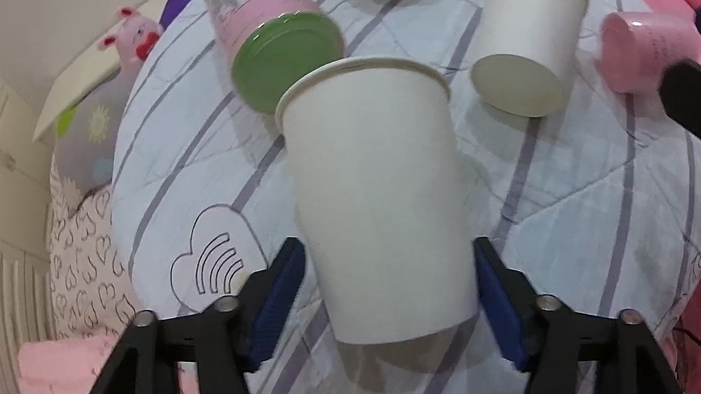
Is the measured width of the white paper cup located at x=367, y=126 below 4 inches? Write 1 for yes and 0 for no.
1
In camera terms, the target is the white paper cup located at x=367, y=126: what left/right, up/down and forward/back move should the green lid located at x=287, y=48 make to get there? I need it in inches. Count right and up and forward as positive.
1.7, -1.8, -1.9
